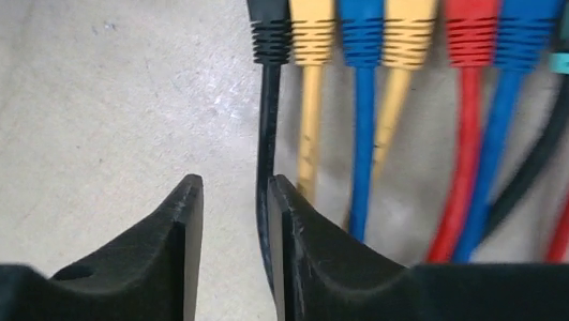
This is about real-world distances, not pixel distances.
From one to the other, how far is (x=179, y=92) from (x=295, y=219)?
0.101 meters

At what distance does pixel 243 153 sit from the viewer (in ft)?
0.609

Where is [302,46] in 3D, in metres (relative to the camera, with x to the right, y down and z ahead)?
(0.005, -0.034, 0.139)

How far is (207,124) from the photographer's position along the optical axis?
0.186 metres

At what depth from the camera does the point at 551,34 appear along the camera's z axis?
0.124m

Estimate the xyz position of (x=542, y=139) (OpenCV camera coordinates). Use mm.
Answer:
(71, -6, 136)

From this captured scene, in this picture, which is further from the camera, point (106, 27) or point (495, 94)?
point (106, 27)

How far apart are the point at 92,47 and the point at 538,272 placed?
0.632 ft

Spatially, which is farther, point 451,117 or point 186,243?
point 451,117

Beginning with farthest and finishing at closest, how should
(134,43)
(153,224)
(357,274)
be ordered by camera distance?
(134,43), (153,224), (357,274)

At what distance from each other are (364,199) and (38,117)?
0.528 feet

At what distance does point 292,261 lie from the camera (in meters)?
0.092

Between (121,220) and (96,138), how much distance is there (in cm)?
4.2

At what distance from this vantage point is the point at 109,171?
0.211 meters

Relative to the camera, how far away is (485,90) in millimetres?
150

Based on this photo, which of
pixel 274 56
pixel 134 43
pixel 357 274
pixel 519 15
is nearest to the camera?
pixel 357 274

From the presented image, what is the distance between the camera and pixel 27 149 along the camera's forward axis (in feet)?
0.731

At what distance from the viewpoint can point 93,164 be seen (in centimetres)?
21.2

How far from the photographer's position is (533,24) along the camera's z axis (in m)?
0.120

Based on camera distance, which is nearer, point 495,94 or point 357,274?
point 357,274

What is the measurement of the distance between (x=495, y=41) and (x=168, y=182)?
0.137 meters

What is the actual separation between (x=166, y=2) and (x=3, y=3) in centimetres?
8.7

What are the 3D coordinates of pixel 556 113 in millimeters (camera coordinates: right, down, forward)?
(73, -13, 132)
